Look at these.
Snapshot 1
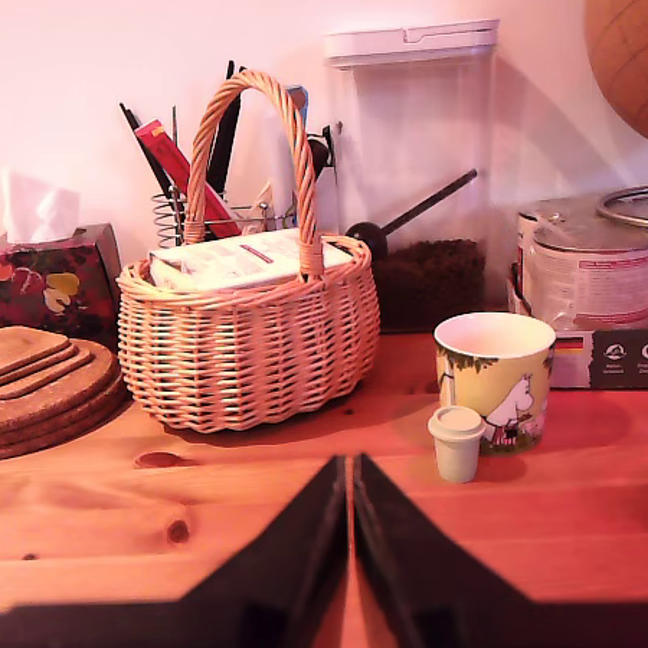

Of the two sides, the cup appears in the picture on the right.
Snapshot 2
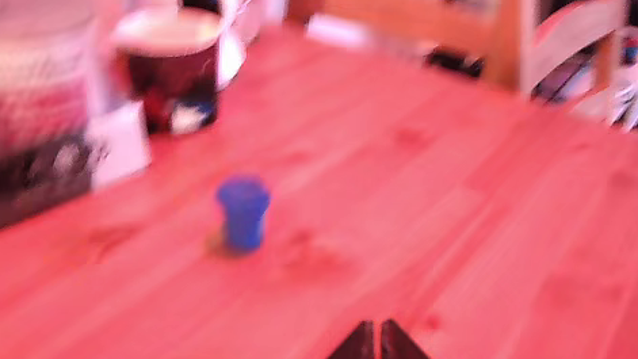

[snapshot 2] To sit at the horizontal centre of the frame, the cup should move right.
